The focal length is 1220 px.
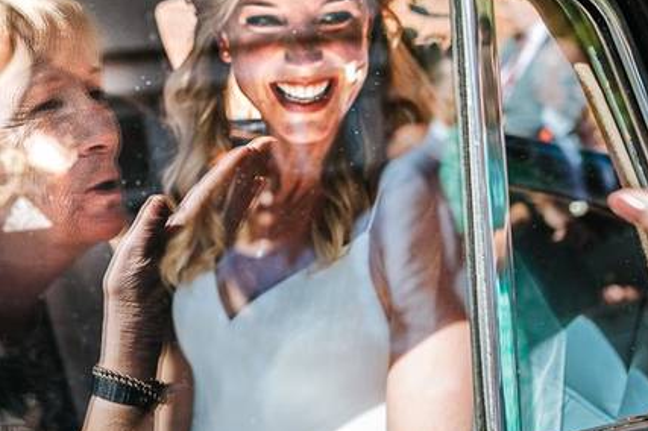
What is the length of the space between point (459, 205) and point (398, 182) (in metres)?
0.29

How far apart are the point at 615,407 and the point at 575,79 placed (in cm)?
47

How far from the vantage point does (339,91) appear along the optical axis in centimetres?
181

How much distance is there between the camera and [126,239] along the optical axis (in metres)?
1.78

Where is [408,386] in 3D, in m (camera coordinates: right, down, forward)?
(0.11, 0.23, 1.64)

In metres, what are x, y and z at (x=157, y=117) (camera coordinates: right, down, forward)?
(-0.25, -0.15, 1.82)

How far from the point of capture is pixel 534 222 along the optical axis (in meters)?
2.15

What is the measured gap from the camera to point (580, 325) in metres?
1.98

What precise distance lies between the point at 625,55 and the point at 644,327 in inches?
17.5

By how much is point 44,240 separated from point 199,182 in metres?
0.25

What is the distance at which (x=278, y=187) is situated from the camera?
1863 millimetres

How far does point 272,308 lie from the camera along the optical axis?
1.90 m

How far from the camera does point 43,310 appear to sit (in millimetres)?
1723

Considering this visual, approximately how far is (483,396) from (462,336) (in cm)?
10

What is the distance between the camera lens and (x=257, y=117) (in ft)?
5.99

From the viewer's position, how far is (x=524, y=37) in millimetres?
2424

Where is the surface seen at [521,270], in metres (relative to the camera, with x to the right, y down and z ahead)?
(0.29, 0.08, 1.82)

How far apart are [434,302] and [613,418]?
1.00 feet
